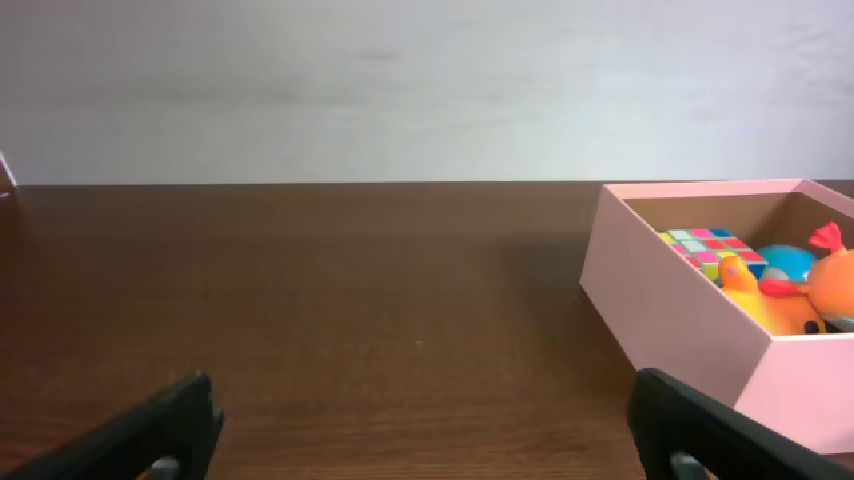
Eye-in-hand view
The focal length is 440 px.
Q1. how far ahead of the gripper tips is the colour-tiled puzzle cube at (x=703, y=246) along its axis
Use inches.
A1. Approximately 10.1 in

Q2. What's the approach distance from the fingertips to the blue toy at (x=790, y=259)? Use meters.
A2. Approximately 0.235 m

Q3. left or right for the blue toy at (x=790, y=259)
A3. Right

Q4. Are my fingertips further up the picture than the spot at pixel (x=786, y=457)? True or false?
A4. True

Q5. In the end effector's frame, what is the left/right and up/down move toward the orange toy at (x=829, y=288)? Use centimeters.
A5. 25.3 cm to the right, 7.3 cm down

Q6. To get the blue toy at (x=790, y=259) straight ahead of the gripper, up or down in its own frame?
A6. Down

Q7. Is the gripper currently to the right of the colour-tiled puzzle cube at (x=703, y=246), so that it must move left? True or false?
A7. False

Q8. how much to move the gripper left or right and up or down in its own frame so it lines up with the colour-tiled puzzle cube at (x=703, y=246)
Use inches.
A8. 9.2 in to the right, 3.6 in down

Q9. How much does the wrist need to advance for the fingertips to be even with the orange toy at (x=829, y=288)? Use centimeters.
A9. Approximately 15.9 cm

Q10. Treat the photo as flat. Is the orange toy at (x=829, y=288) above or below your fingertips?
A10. Above

